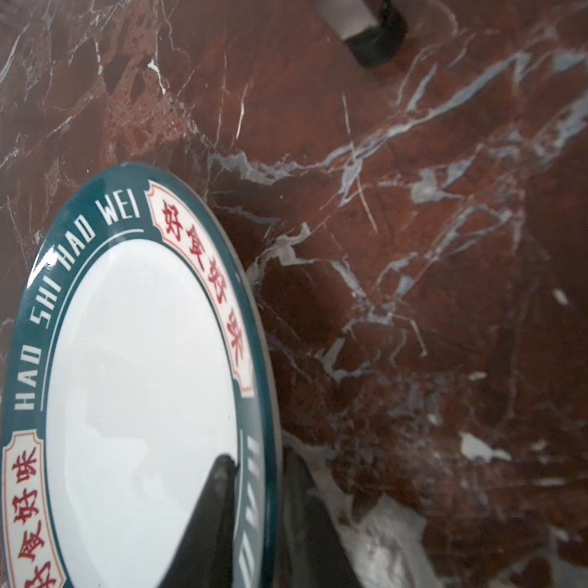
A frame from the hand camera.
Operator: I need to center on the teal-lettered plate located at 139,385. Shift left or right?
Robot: Left, I think.
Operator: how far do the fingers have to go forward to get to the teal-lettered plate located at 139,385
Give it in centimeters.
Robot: 6.0 cm from the fingertips.
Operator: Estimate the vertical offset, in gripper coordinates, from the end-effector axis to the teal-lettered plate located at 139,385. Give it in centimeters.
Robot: Shift 3.2 cm down.
